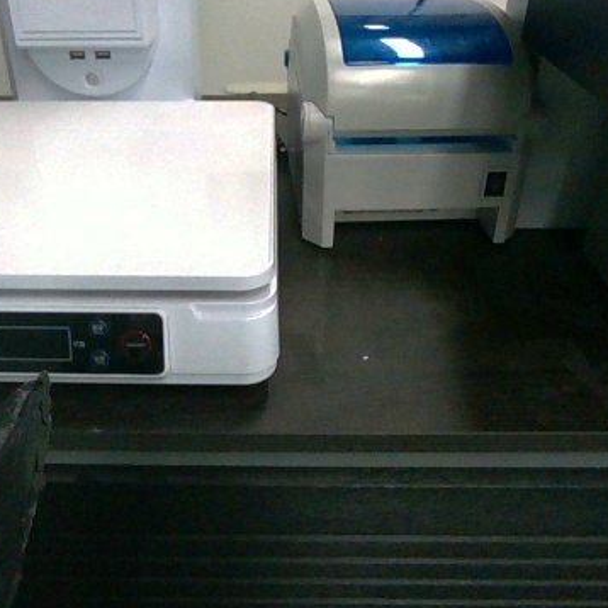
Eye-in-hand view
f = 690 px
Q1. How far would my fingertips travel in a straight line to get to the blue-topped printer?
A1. 421 millimeters

